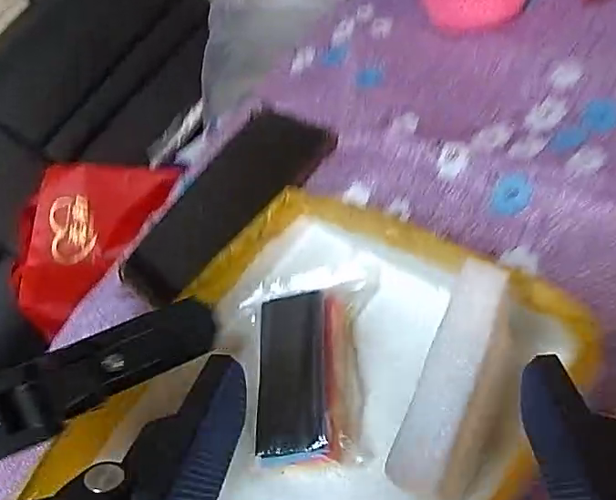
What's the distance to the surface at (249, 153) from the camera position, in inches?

14.9 inches

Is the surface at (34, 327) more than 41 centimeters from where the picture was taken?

yes

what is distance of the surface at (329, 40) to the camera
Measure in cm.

43.2 centimeters

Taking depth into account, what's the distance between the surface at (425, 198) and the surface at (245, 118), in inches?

7.1 inches

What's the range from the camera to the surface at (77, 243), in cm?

92.3 centimeters

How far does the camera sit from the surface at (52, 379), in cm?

13.1 centimeters

